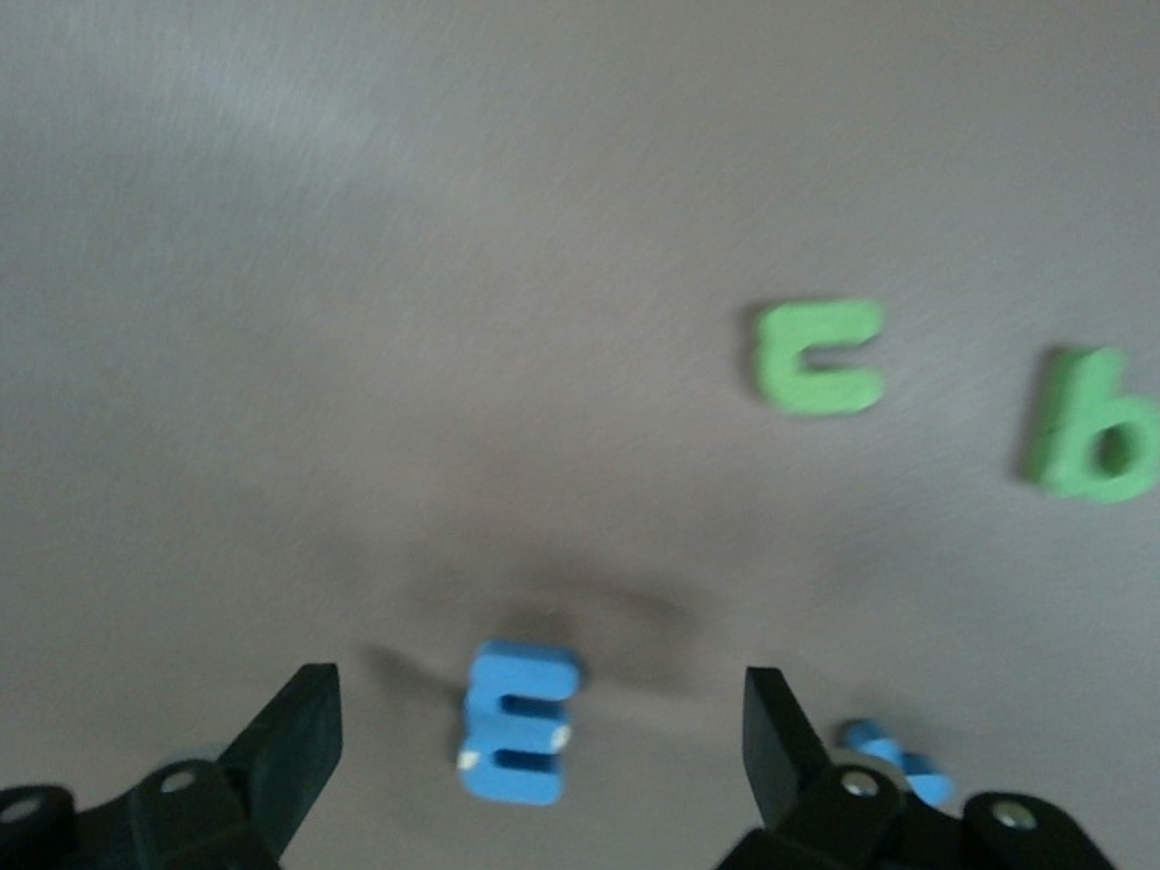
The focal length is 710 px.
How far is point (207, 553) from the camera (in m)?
0.158
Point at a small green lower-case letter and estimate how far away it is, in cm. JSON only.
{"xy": [1097, 439], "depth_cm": 15.7}
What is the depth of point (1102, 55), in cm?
14.5
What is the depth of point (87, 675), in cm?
16.3
